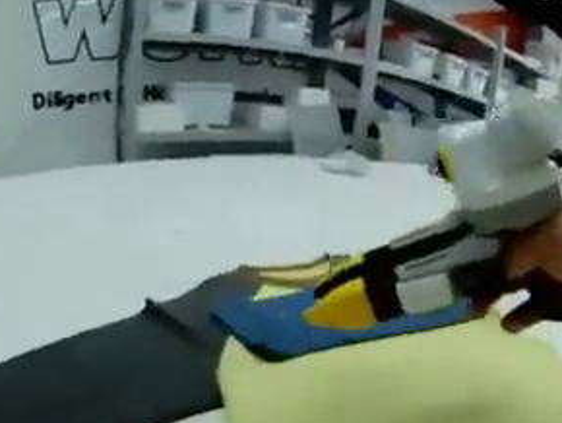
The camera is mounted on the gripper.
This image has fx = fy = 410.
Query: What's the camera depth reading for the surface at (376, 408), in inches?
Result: ~10.6 inches.
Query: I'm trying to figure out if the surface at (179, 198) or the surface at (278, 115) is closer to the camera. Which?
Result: The surface at (179, 198).
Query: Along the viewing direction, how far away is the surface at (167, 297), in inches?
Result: ~15.7 inches.
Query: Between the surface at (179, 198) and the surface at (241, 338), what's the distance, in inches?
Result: ~18.1 inches.
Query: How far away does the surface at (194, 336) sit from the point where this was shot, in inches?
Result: ~13.2 inches.
